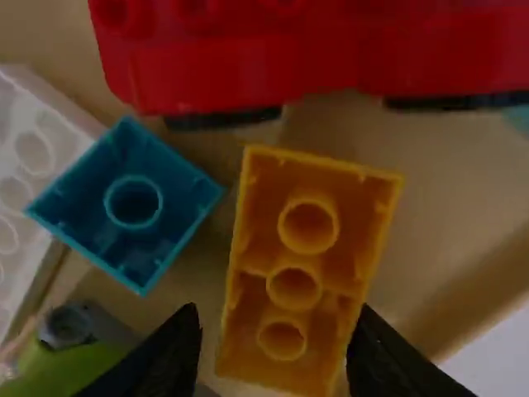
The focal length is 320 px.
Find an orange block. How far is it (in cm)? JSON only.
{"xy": [293, 286], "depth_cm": 7.8}
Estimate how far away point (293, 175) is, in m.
0.07
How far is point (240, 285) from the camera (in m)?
0.08
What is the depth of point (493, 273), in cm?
8.9
